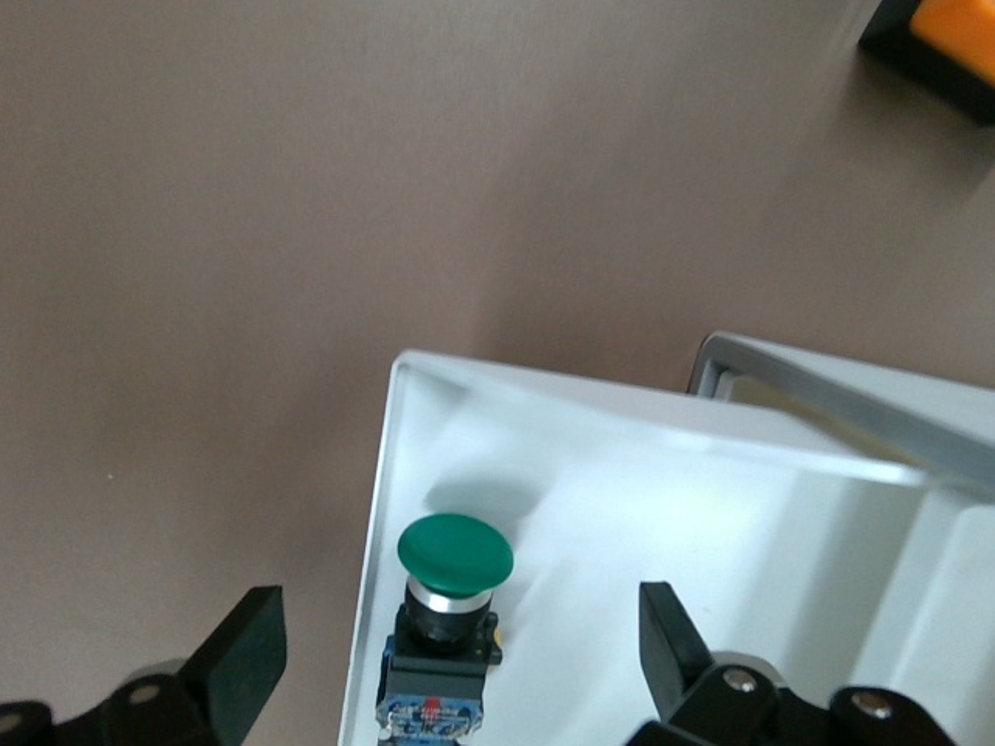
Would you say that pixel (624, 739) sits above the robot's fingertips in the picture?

No

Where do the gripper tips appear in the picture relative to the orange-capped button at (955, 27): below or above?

Below

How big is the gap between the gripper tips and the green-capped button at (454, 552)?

Around 2.6 centimeters

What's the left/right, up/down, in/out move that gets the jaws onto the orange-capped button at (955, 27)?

Right by 17.2 centimeters, up by 17.6 centimeters, forward by 6.7 centimeters

